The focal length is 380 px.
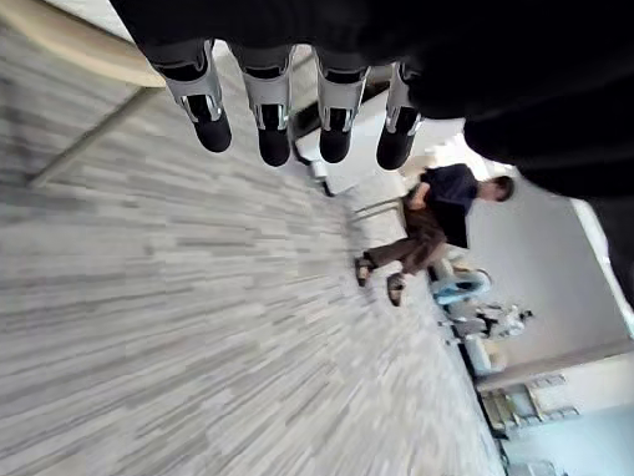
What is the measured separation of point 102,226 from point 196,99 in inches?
36.23

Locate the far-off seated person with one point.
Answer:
(425, 211)

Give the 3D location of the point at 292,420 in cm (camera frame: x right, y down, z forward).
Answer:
(-9.2, 65.9, 134.0)

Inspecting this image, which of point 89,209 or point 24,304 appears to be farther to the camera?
point 89,209

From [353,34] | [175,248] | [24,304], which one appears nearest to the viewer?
[353,34]

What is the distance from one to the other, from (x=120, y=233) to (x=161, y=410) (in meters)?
0.451

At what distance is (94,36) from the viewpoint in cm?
40.7

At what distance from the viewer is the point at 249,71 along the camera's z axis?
132 millimetres

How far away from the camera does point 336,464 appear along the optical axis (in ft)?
4.990

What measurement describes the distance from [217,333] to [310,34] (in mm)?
1179

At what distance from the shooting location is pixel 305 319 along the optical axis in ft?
6.027

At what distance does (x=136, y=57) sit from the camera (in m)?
0.474

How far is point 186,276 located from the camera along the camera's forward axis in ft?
3.715

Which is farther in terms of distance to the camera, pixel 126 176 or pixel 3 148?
pixel 126 176

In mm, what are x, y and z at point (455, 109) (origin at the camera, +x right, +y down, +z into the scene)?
(24, -23, 68)

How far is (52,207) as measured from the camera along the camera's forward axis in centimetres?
80.3

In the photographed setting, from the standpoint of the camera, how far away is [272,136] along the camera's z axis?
18.9 centimetres

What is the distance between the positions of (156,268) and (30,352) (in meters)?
0.405
